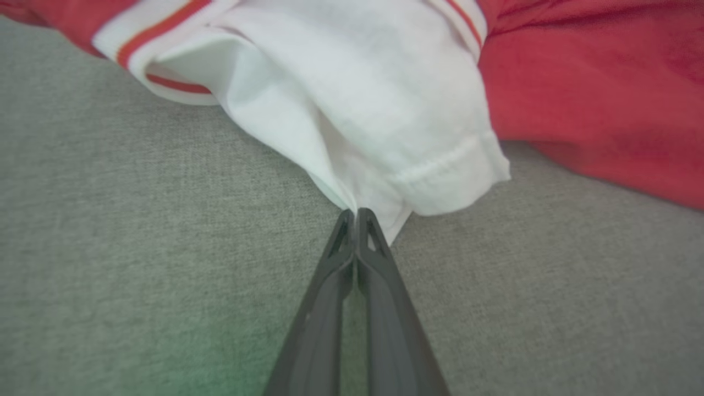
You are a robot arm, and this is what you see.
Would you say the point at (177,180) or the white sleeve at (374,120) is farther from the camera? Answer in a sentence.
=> Of the point at (177,180) and the white sleeve at (374,120), the one farther from the camera is the point at (177,180).
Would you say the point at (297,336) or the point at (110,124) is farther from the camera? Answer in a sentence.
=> Of the point at (297,336) and the point at (110,124), the one farther from the camera is the point at (110,124).
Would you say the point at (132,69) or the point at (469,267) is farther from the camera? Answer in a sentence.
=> Of the point at (132,69) and the point at (469,267), the one farther from the camera is the point at (469,267).
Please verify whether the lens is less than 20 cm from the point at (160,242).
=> yes
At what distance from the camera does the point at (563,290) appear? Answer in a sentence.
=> The point at (563,290) is at a depth of 10.8 cm.
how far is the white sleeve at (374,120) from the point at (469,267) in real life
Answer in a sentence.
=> The estimated distance from the white sleeve at (374,120) to the point at (469,267) is 6.9 cm.
